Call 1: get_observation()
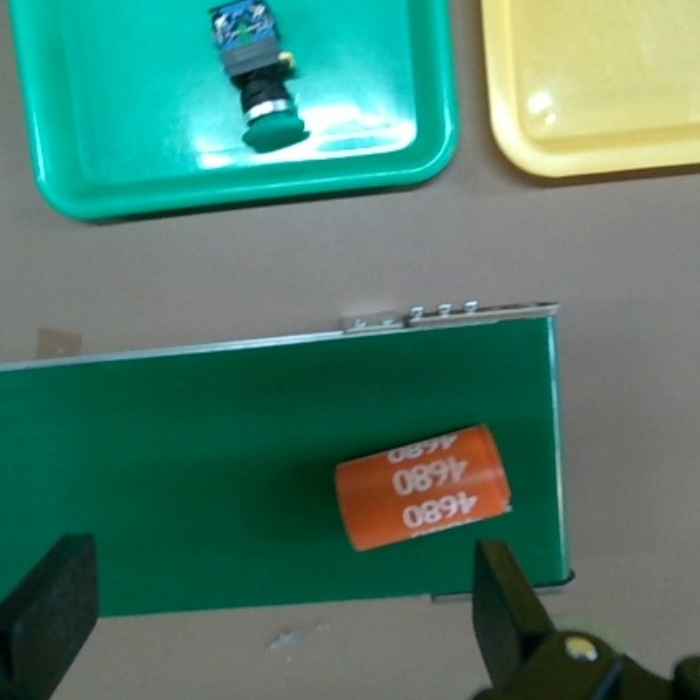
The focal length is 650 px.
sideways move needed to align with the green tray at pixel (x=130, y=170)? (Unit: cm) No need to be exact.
11 to the left
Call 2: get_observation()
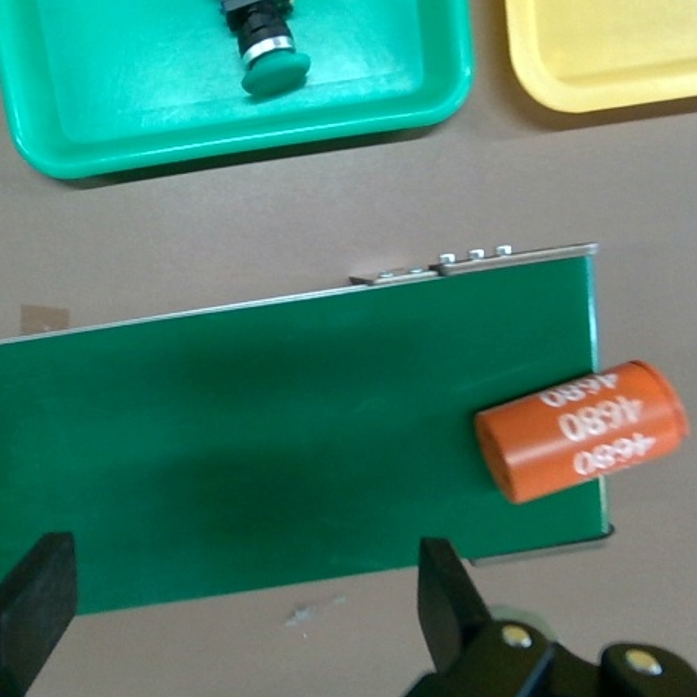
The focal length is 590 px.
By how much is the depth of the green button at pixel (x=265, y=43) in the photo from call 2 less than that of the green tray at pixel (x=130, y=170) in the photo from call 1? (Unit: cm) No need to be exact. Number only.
10
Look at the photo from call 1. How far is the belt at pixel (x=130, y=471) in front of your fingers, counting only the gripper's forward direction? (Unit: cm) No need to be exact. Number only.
19
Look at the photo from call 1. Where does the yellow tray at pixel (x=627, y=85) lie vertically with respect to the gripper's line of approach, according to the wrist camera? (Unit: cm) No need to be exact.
17 up
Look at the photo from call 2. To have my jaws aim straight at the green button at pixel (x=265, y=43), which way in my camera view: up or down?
up
